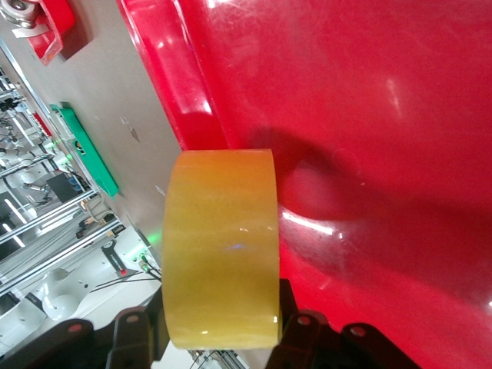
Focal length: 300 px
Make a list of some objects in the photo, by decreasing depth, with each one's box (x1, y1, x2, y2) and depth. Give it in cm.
green plastic object: [50, 104, 118, 198]; 88.9 cm
red plastic bin: [118, 0, 492, 369]; 12.5 cm

